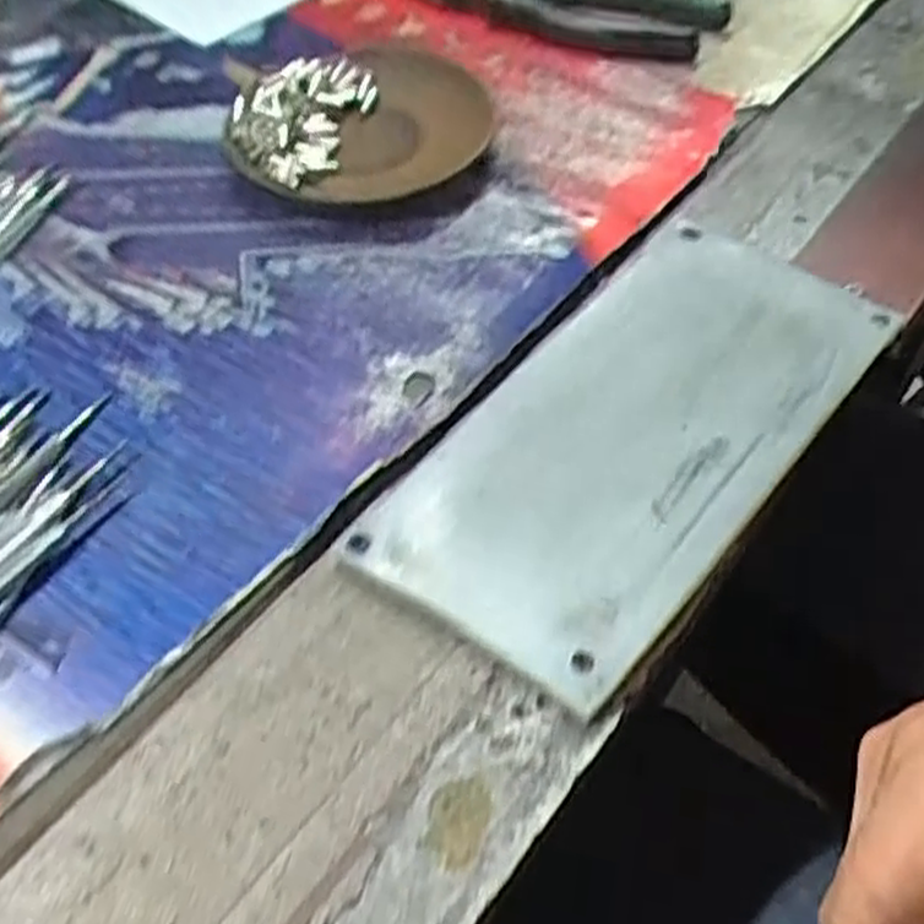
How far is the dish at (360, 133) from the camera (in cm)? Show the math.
Endpoints: (224, 136), (495, 114)
True size: about 12.2 cm
Apparent size = sqrt((495 - 224)^2 + (136 - 114)^2) = 272 px
Focal length: about 970 px
Distance = focal length * true size / apparent size = 970 * 12.2 / 272 = 43.5 cm
